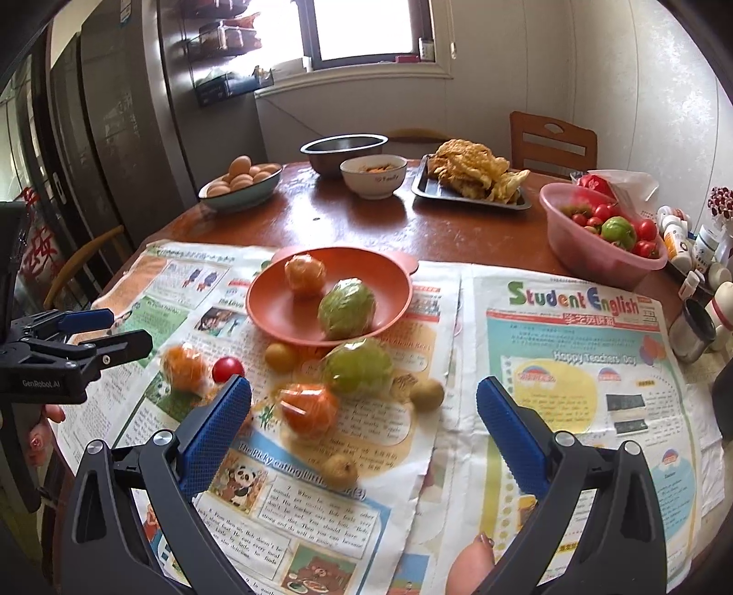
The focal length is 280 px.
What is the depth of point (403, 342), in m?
0.238
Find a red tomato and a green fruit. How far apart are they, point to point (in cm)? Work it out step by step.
Red tomato: pixel (225, 368), depth ≈ 20.1 cm
Green fruit: pixel (347, 308), depth ≈ 21.8 cm
Offset across the image ≈ 10.9 cm
Depth offset = 21.8 - 20.1 = 1.7 cm
Total distance = sqrt(offset across the image^2 + depth offset^2) = sqrt(10.9^2 + 1.7^2) = 11.0 cm
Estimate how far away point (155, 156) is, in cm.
64.1
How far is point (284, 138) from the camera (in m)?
1.168
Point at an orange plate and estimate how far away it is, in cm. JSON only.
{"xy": [286, 316], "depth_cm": 26.6}
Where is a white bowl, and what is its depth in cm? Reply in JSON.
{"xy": [372, 186], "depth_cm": 42.7}
